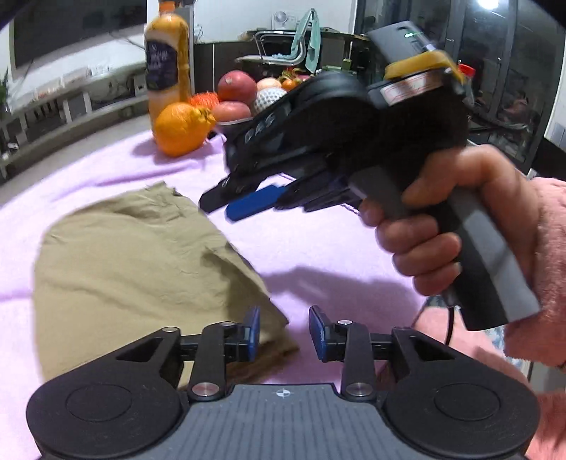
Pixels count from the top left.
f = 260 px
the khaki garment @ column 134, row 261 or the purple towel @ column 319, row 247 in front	The khaki garment.
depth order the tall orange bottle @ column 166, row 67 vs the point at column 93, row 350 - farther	The tall orange bottle @ column 166, row 67.
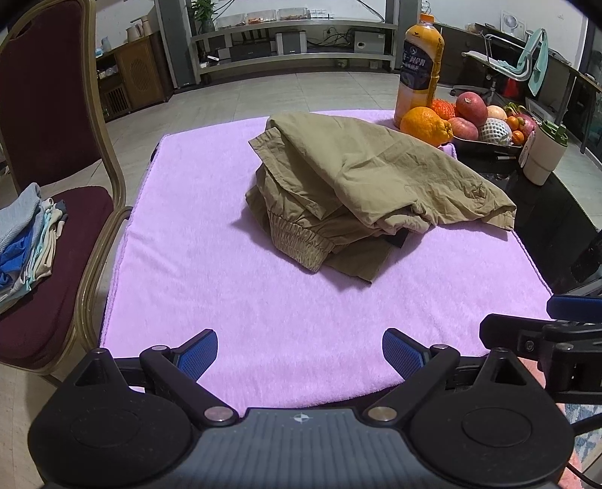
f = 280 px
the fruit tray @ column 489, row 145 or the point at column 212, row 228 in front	The point at column 212, row 228.
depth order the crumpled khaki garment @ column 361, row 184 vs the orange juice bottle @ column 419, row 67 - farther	The orange juice bottle.
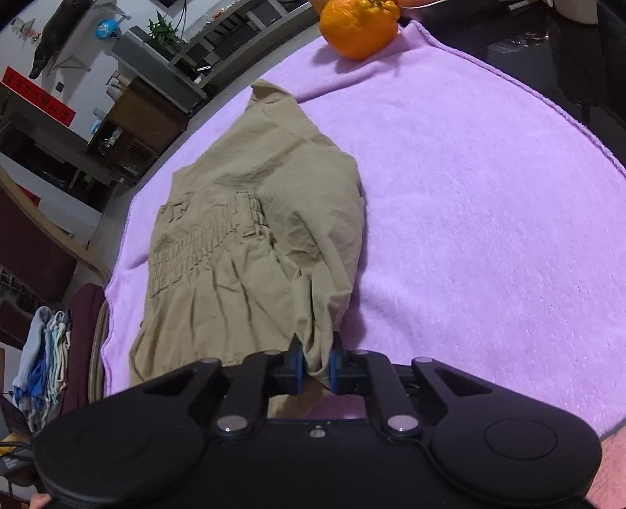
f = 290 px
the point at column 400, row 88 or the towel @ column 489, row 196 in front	The towel @ column 489, row 196.
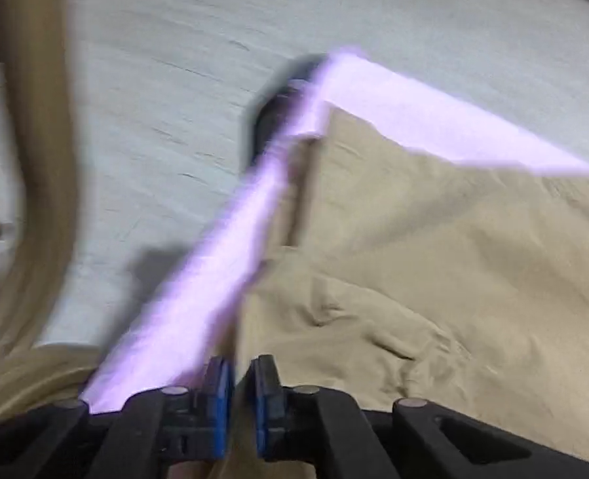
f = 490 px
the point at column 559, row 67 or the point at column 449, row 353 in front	The point at column 449, row 353.
